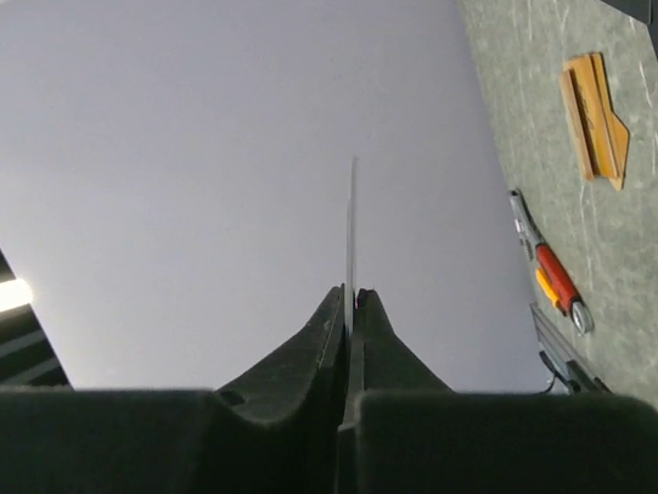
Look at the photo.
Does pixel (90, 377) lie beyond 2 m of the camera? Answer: no
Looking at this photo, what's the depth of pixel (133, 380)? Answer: 0.956 m
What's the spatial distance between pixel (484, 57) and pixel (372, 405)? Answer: 0.713 m
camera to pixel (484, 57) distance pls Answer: 0.667 m
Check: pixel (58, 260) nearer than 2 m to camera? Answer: yes
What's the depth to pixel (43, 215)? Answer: 0.917 m
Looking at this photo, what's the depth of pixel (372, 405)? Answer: 0.033 m
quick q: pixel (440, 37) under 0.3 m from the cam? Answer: no
